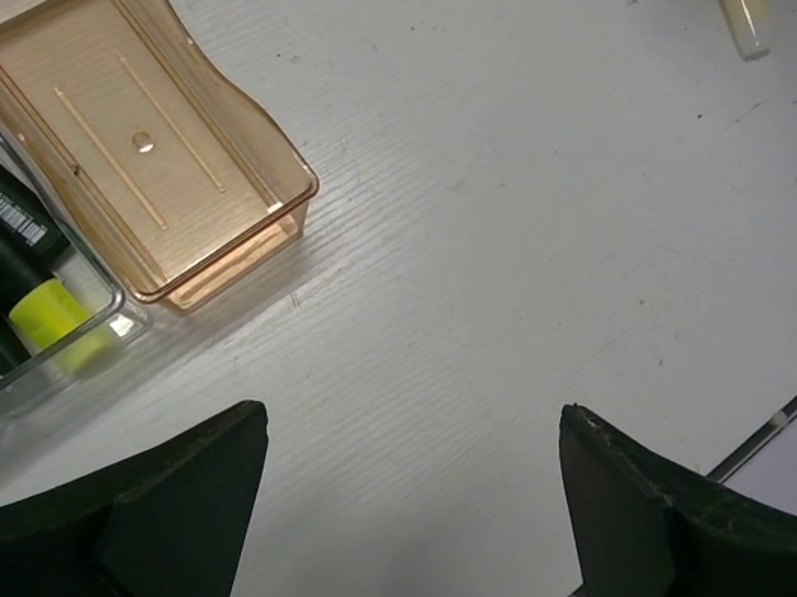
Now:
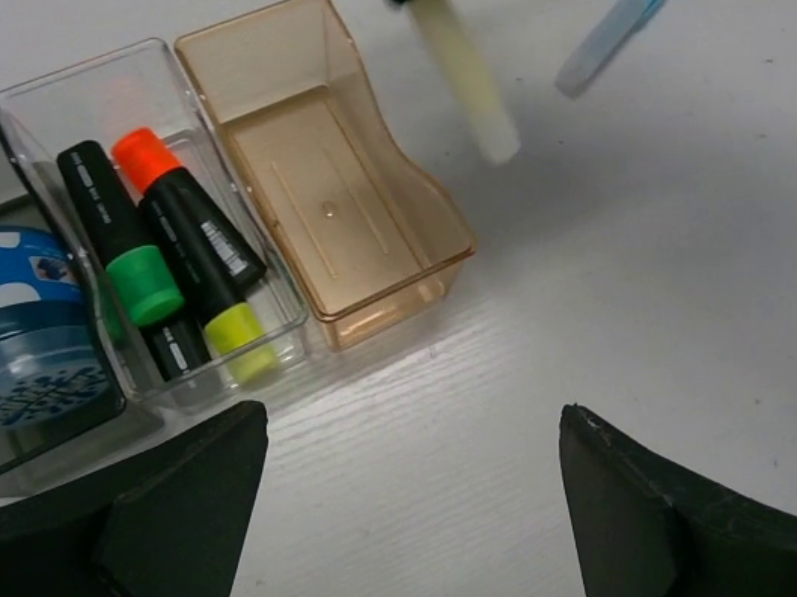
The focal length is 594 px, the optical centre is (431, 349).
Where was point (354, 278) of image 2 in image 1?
[189, 228]
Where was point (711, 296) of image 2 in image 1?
[590, 194]
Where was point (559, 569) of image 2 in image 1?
[460, 503]
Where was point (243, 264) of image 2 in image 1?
[41, 230]
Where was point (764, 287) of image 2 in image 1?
[642, 177]
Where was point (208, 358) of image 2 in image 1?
[25, 354]
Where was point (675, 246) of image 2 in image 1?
[549, 142]
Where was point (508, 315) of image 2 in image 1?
[375, 245]
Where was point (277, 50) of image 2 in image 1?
out of view
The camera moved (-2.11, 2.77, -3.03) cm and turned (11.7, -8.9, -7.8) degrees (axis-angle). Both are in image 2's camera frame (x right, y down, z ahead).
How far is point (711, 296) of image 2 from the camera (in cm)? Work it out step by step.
Same point in image 1: (590, 194)
Lens distortion: small
Corrected for the turn = (590, 194) rotated by (-11.7, 8.9, 7.8) degrees = (700, 343)
Parallax in y = 343 - 296 = 47 px
Pixels from centre = 343 - 349 = -6 px
Depth = (focal length · move down - pixels from centre · move ahead) / parallax = (594 · 2.77 - (-6) · (-3.03)) / 47 = (1645.38 - 18.18) / 47 = 1627.2 / 47 = 34.6 cm
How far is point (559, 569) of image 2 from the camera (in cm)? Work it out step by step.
Same point in image 1: (460, 503)
Lens distortion: small
Corrected for the turn = (460, 503) rotated by (-11.7, 8.9, 7.8) degrees = (528, 655)
Parallax in y = 655 - 569 = 86 px
Pixels from centre = 655 - 349 = 306 px
Depth = (focal length · move down - pixels from centre · move ahead) / parallax = (594 · 2.77 - 306 · (-3.03)) / 86 = (1645.38 - (-927.18)) / 86 = 2572.56 / 86 = 29.9 cm
